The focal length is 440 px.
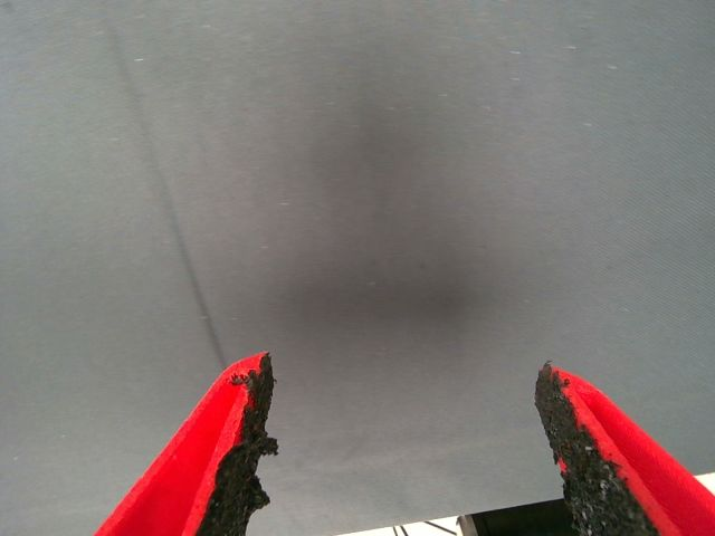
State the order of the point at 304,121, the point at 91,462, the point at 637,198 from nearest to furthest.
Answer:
the point at 304,121 → the point at 637,198 → the point at 91,462

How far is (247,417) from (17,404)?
0.194 m

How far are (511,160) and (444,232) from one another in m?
0.039

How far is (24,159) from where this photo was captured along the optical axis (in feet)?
0.523

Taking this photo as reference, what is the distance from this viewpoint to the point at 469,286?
197 millimetres

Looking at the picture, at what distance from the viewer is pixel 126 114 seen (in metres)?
0.156

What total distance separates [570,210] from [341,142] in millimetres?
102

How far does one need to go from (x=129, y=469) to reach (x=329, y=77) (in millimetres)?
215

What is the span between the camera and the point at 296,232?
18.0 centimetres

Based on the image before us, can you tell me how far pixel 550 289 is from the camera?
202 millimetres

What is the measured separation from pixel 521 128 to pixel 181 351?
0.571ft

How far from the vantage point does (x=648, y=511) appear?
0.060 m

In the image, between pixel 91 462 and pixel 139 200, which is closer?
pixel 139 200

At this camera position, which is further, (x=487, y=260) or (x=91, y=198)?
(x=487, y=260)

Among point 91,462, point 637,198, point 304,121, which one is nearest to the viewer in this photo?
point 304,121

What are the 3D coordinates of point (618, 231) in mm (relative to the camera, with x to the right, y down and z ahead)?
(113, -19, 193)

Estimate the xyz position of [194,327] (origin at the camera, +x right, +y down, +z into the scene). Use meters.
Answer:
(-0.076, 0.024, 0.194)

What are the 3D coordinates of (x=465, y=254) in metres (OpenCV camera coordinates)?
(0.044, -0.009, 0.190)

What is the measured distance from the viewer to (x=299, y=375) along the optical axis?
209mm

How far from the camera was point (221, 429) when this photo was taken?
0.243 feet

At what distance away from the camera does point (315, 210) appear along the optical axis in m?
0.177

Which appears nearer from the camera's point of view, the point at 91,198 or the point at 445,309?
the point at 91,198
